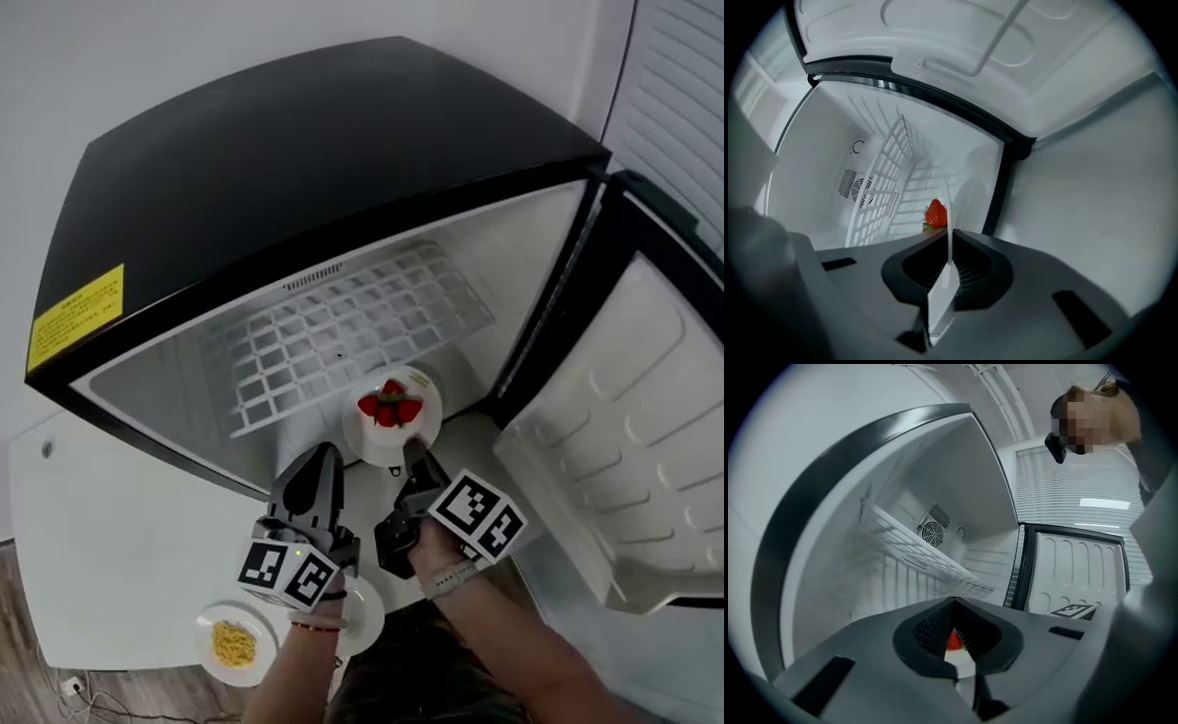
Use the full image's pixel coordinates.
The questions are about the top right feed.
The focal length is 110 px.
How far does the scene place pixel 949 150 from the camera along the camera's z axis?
9.24 inches

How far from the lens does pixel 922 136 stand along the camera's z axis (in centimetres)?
21.5

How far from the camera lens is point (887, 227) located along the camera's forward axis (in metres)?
0.277

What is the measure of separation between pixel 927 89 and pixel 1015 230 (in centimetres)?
22.1

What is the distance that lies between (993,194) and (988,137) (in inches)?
3.42

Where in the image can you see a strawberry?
(935, 213)

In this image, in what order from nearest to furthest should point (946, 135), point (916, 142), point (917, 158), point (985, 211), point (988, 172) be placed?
point (985, 211) → point (988, 172) → point (946, 135) → point (916, 142) → point (917, 158)

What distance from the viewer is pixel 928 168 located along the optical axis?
333 mm

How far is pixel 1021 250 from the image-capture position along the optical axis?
57 millimetres

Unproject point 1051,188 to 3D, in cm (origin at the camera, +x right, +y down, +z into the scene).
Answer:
(12.4, 1.2, 10.5)

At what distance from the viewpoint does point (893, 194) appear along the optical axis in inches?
11.69

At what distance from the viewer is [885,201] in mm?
252

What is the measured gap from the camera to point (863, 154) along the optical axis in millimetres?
280

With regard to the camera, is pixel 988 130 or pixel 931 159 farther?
pixel 931 159

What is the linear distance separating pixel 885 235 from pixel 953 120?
1.158ft

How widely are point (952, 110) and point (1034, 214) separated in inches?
7.05

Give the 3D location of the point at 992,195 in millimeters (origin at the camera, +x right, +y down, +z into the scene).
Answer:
(57, 24, 143)

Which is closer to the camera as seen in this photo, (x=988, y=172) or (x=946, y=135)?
(x=988, y=172)
